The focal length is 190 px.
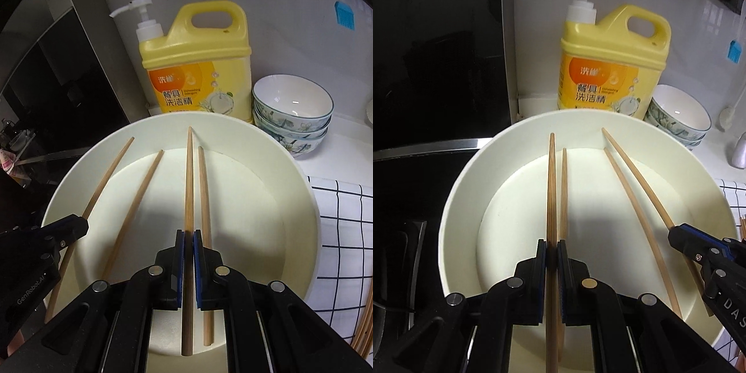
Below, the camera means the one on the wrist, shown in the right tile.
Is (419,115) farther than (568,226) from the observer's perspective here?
Yes

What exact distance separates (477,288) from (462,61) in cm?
25.1

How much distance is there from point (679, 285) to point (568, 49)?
0.288m

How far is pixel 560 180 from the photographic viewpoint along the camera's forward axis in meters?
0.225

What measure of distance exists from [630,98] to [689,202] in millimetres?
161

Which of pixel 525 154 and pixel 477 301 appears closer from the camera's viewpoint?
pixel 477 301

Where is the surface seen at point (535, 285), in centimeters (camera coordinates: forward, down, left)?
(7.7, 4.4, 1.0)

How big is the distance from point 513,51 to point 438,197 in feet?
0.775

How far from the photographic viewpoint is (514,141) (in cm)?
20.1

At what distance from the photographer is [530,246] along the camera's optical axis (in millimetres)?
178

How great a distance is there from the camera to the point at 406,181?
0.238 meters

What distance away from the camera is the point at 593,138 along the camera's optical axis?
24.7 cm

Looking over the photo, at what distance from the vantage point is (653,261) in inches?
7.00

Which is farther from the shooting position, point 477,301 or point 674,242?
point 674,242

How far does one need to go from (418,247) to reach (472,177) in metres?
0.127

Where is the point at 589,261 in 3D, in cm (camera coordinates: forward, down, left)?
(17.5, 7.2, -3.0)

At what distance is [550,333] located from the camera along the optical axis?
9.3 centimetres

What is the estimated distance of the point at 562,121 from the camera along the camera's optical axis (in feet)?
0.724

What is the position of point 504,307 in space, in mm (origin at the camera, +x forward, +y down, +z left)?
(58, 44, 20)

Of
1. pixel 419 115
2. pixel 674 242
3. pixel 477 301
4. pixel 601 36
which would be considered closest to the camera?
pixel 477 301

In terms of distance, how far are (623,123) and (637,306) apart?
217mm

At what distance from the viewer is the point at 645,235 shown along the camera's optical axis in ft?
0.639

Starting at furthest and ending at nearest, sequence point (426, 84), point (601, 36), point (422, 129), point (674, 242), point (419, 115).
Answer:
1. point (422, 129)
2. point (419, 115)
3. point (426, 84)
4. point (601, 36)
5. point (674, 242)
